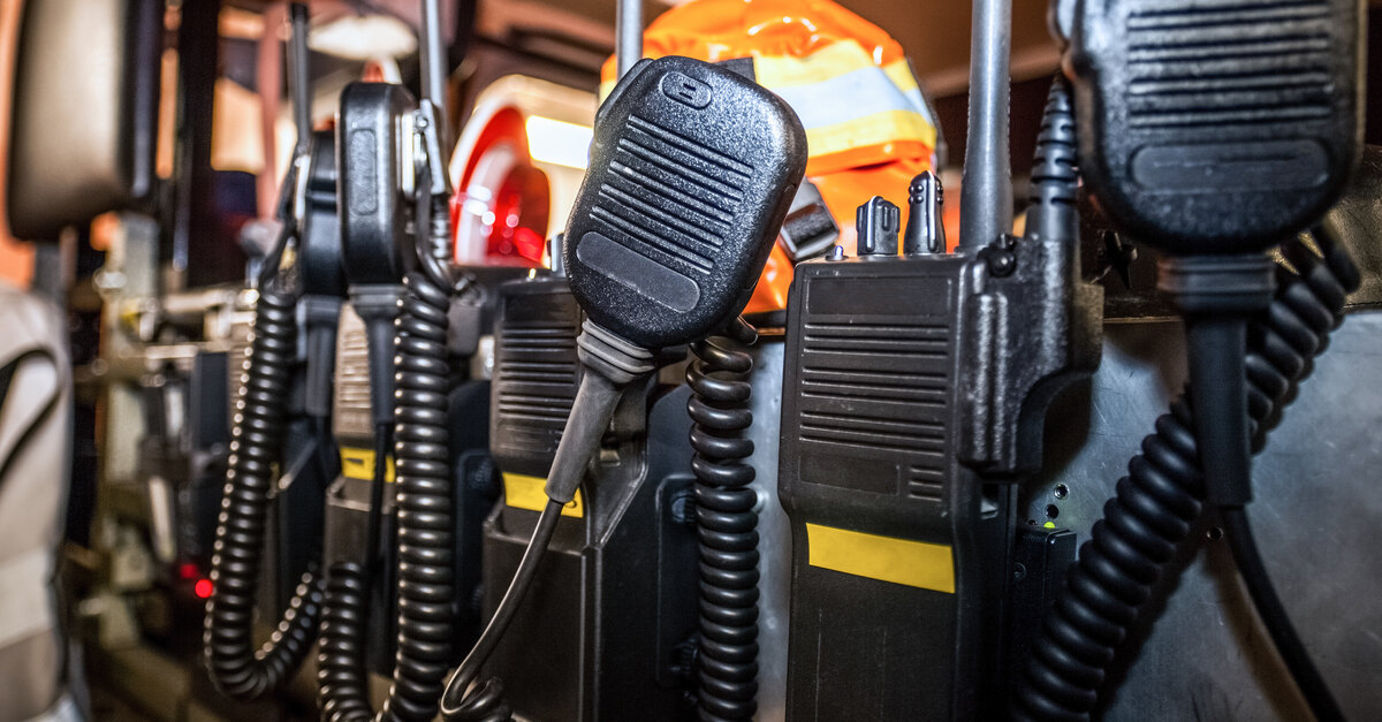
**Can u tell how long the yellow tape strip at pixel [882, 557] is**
~5.1 cm

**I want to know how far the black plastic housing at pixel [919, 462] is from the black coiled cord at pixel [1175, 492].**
~7.5 cm

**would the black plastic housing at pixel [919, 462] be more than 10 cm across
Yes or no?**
No

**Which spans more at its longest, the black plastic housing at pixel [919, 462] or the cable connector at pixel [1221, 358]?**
The black plastic housing

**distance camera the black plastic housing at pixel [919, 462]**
~34.3 cm

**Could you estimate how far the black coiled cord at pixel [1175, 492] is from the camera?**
~31.7 cm

